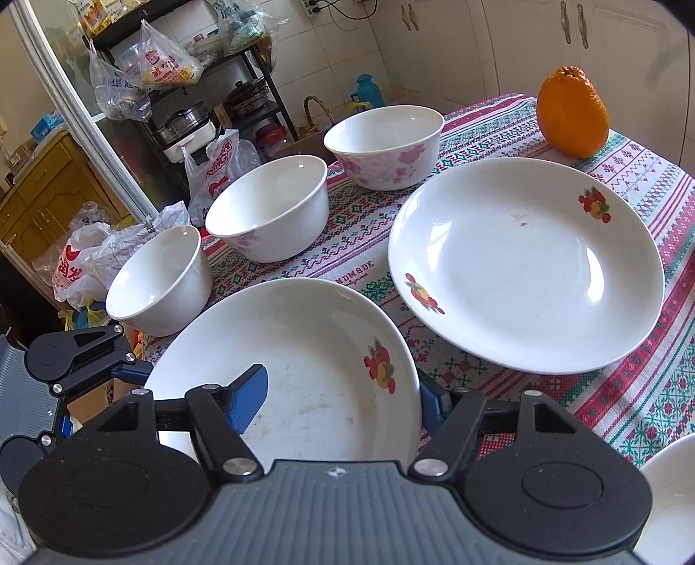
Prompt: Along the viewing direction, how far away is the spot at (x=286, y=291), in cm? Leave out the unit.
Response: 18.6

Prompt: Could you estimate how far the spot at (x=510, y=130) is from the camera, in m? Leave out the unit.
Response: 0.301

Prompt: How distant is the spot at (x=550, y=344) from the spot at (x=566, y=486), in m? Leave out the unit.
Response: 0.129

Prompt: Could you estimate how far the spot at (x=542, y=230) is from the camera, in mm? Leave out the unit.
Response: 202

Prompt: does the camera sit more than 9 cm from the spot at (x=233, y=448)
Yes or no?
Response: no

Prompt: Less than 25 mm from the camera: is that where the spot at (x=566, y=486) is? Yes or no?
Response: no

